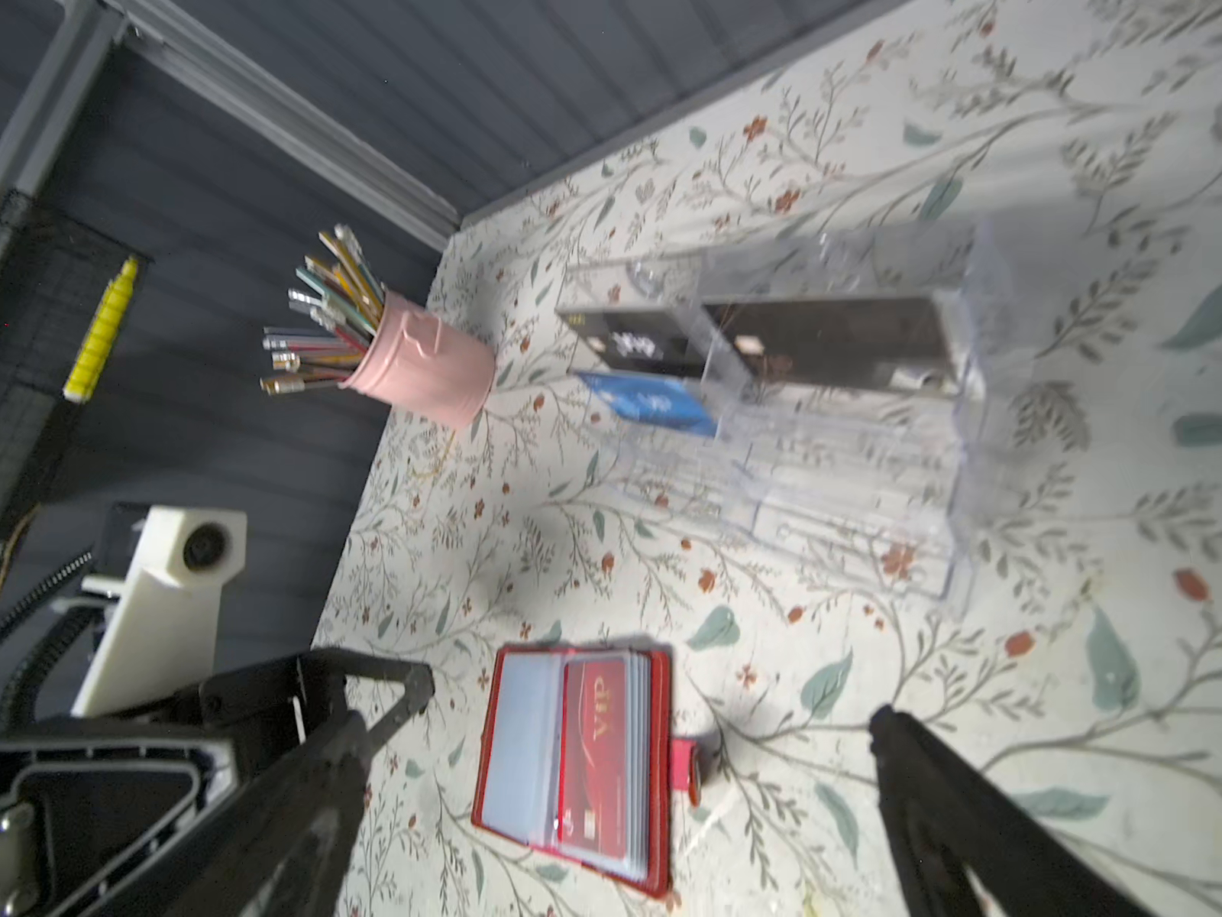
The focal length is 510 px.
Input: Assuming they are the same real size, which would fill less of this camera's frame, the red VIP card seen at (593, 753) or the black VIP credit card seen at (873, 345)?
Output: the red VIP card
Input: If the red VIP card seen at (593, 753) were put where the black VIP credit card seen at (873, 345) is and the black VIP credit card seen at (873, 345) where the red VIP card seen at (593, 753) is, would the black VIP credit card seen at (873, 345) be moving toward the camera?
Output: no
Input: If the red VIP card seen at (593, 753) were in the middle of the frame, which direction, right or left, would the camera turn to put the black VIP credit card seen at (873, 345) there instead?
Output: right
Input: If a robot misplaced the red VIP card seen at (593, 753) onto the black VIP credit card seen at (873, 345)'s location, which direction in the image fixes it, right or left?
Output: left
Input: If you index the photo as a matrix with rows counted from the top, does the red VIP card seen at (593, 753) sit in an earlier row than the black VIP credit card seen at (873, 345)?
Output: no
